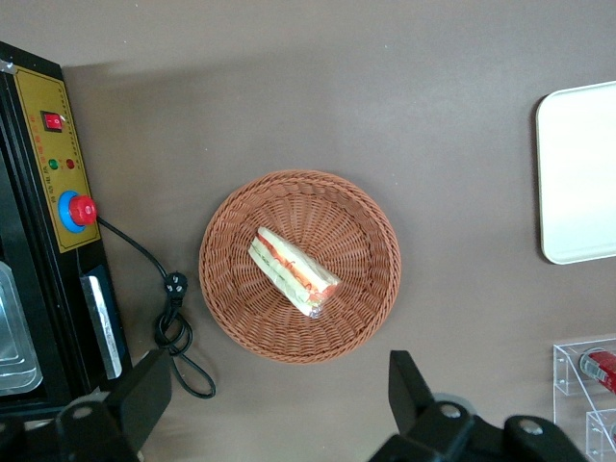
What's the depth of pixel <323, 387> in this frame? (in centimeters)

It's about 64.1 cm away.

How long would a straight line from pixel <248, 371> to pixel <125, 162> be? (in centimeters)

Roughly 39.1 cm.

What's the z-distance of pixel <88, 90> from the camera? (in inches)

21.4 in or so.

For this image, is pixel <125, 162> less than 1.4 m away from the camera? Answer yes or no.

yes

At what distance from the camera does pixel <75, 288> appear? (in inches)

That's 19.2 in.

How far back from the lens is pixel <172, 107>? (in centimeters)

Its depth is about 54.9 cm.

